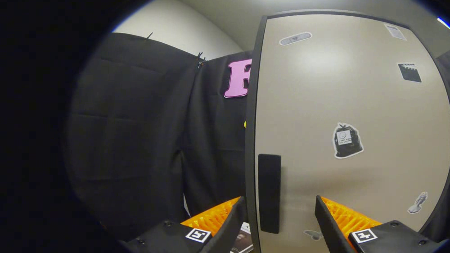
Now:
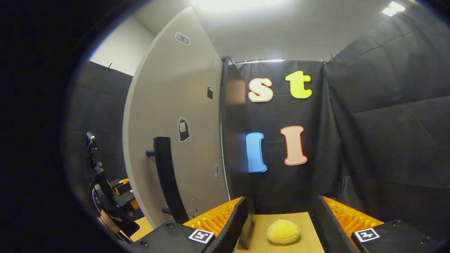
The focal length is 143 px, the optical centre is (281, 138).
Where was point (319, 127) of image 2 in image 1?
hidden
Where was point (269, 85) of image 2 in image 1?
hidden
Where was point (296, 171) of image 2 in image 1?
hidden
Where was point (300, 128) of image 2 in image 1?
hidden
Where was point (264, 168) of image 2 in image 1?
hidden
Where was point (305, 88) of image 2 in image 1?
hidden
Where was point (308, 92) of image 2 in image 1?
hidden
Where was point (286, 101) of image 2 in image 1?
hidden
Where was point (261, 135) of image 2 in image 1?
hidden
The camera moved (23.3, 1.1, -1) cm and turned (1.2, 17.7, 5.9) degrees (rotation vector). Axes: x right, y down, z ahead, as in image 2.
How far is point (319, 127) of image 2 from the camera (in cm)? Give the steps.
Match in image 1: hidden, so can't triangulate
Estimated depth ≈ 100.5 cm
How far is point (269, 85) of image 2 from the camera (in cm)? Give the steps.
Match in image 1: hidden, so can't triangulate
Estimated depth ≈ 102.1 cm
